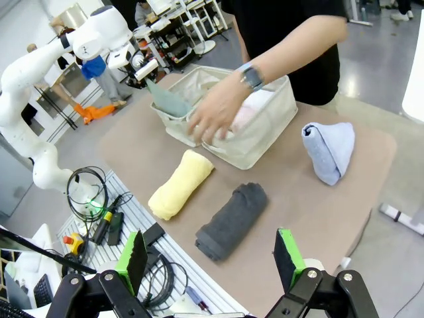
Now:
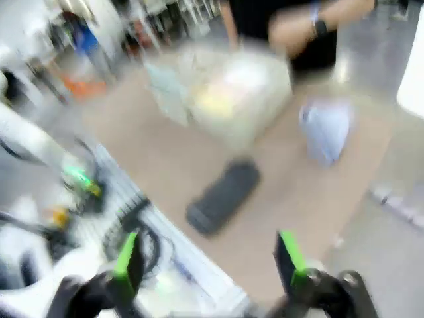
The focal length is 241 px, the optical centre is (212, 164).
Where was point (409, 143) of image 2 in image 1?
[419, 157]
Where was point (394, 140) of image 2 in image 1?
[404, 155]
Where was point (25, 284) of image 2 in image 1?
[37, 306]
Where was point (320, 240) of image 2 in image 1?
[328, 260]
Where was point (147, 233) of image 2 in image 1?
[158, 257]
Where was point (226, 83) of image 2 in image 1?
hidden
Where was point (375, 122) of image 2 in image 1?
[379, 138]
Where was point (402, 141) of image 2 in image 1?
[412, 155]
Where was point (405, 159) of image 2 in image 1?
[416, 173]
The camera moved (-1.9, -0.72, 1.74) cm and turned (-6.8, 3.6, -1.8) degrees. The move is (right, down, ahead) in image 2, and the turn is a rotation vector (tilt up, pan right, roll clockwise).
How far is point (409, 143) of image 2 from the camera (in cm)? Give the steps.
Match in image 1: (419, 157)
Lens distortion: too large to triangulate
Depth ≈ 132.4 cm
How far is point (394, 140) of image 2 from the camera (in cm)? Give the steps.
Match in image 1: (404, 155)
Lens distortion: too large to triangulate
Depth ≈ 137.9 cm
